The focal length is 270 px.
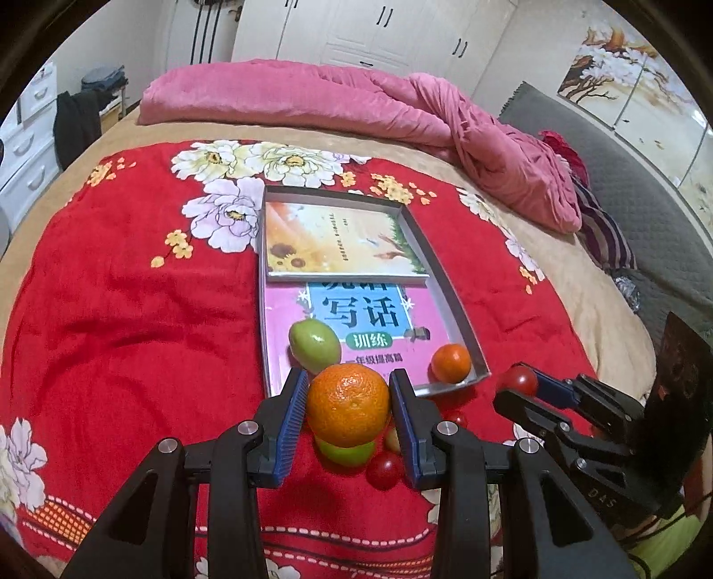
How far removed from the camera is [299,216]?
13.85 inches

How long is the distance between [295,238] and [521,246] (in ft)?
1.71

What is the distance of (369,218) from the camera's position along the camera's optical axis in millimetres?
397

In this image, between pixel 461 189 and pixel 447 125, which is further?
pixel 447 125

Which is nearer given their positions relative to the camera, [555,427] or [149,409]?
[555,427]

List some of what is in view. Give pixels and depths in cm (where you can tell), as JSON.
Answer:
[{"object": "shallow grey tray", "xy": [450, 293], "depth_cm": 32.8}, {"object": "rolled pink quilt", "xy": [356, 106], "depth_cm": 59.9}, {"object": "bed", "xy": [111, 311]}, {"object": "large orange", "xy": [348, 404], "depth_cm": 10.2}]

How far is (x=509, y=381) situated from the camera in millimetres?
146

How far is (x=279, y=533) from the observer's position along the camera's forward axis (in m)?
0.15

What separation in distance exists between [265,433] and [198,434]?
14.8 cm

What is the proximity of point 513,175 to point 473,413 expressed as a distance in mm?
642

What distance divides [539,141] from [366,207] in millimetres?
1201

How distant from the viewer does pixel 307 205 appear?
14.64 inches

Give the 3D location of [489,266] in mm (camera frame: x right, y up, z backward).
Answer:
(237, 66, -425)

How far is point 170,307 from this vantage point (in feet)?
0.76

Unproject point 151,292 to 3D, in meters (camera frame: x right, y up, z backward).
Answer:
(-0.202, 0.012, -0.226)

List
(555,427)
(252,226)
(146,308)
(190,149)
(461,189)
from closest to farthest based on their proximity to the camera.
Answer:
(555,427) < (146,308) < (252,226) < (190,149) < (461,189)

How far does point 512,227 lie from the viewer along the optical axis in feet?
1.97

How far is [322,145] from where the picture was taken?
1.778 ft
